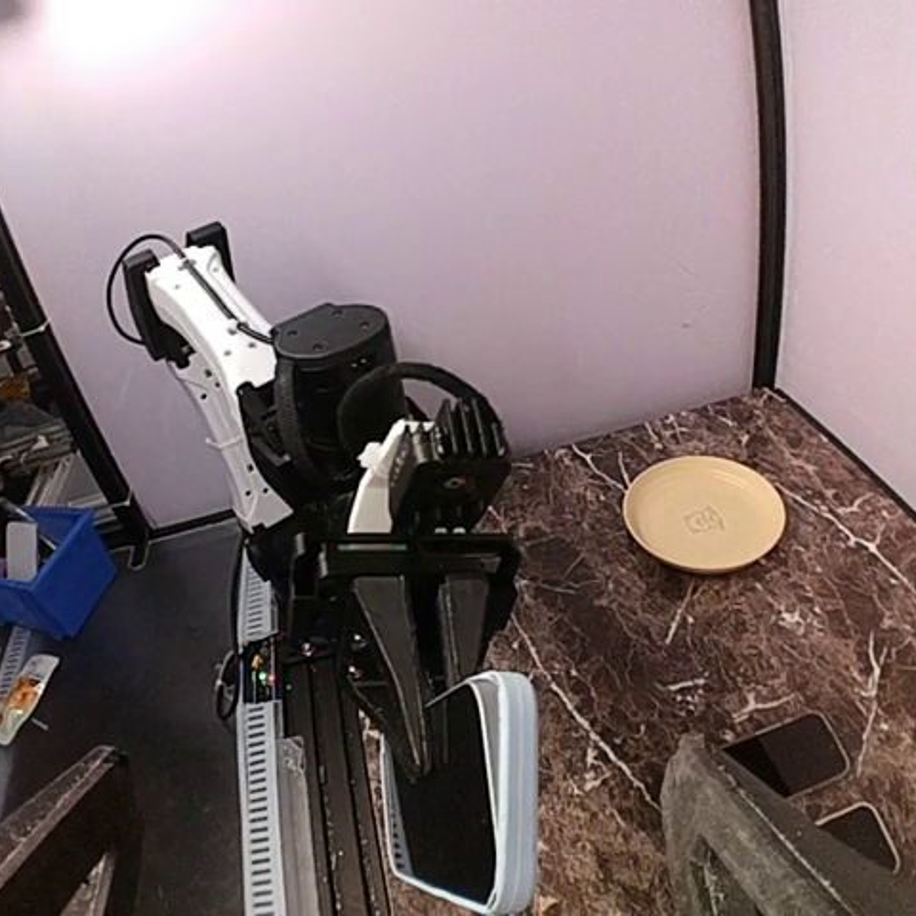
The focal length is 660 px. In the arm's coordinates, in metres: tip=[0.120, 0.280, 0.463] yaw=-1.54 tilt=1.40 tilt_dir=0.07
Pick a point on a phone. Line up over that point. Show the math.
Phone: pixel (458, 802)
Spot straight below the gripper: below the picture
Gap right in the picture ≈ -0.003 m
Gap up in the picture ≈ 0.045 m
Picture right, in the arm's axes = (cos(yaw), sin(yaw)) = (cos(-1.54), sin(-1.54)) = (0.031, -1.000)
Picture up, in the arm's axes = (-sin(yaw), cos(yaw)) = (1.000, 0.031)
Move = gap right · picture right + gap up · picture up = -0.003 · (0.031, -1.000) + 0.045 · (1.000, 0.031) = (0.045, 0.004) m
Target = tip + move = (0.120, 0.280) + (0.045, 0.004) = (0.165, 0.284) m
Length of the move = √(0.045² + 0.004²) = 0.045 m
Lined up before the move (within 0.02 m)? 0.045 ≥ 0.02, so no
